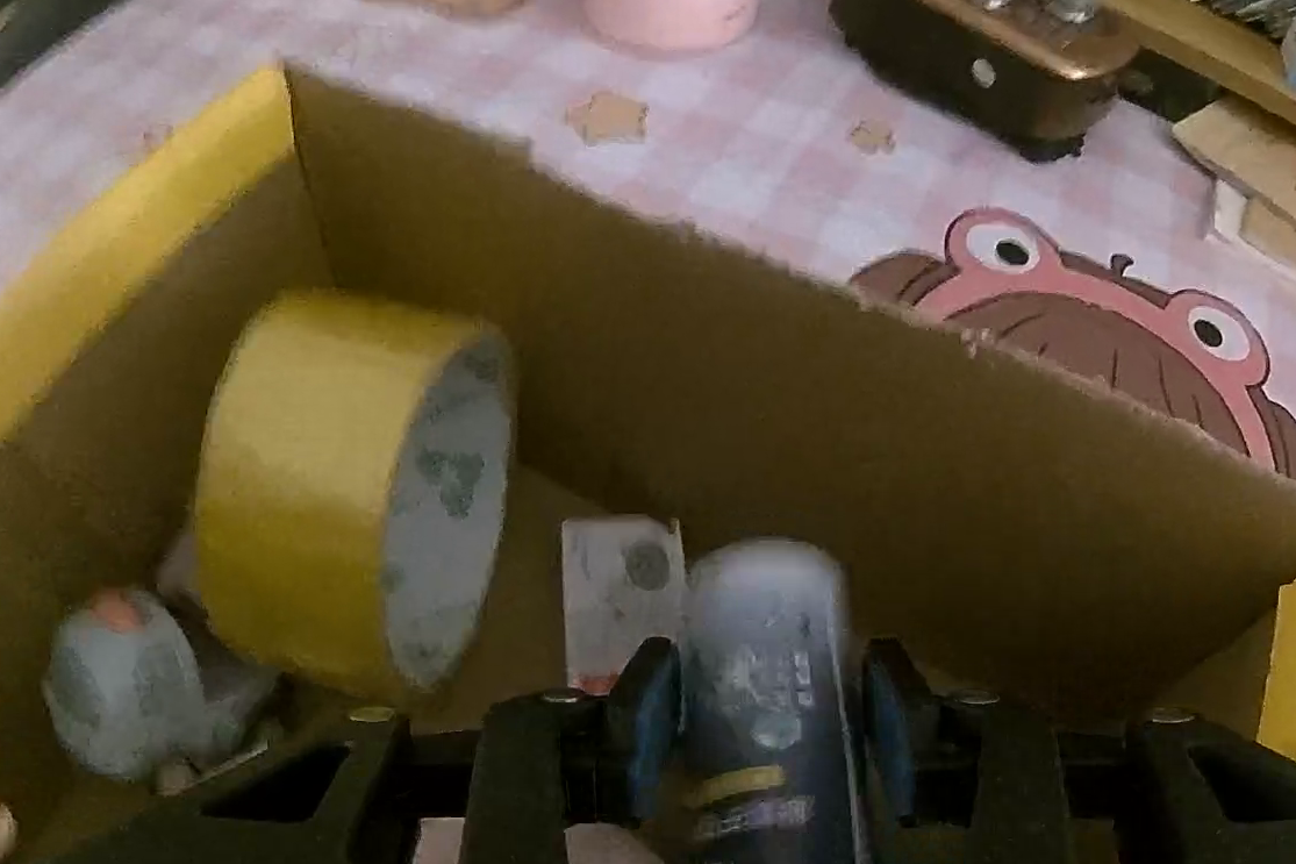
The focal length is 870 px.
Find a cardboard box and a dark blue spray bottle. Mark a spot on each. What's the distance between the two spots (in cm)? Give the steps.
Cardboard box: pixel (679, 329), depth: about 16.2 cm
Dark blue spray bottle: pixel (767, 644), depth: about 12.6 cm
Offset in the image plane: about 5.4 cm
Depth offset = 16.2 - 12.6 = 3.6 cm
Total distance = sqrt(offset in the image plane^2 + depth offset^2) = sqrt(5.4^2 + 3.6^2) = 6.5 cm
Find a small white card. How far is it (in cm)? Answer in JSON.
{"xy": [616, 597], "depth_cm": 20.8}
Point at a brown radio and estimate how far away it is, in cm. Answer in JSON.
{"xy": [981, 40], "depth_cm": 33.1}
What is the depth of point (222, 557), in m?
0.141
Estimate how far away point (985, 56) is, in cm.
33.5
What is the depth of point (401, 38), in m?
0.362
